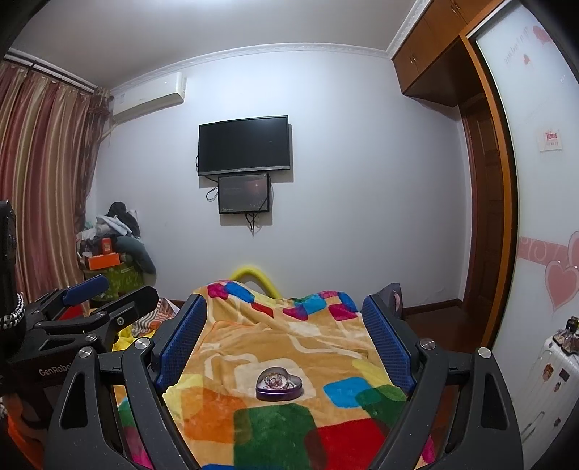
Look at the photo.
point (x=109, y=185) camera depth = 1.73 m
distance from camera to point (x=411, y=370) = 0.08 m
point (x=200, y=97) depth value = 1.60 m
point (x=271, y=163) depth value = 1.58 m
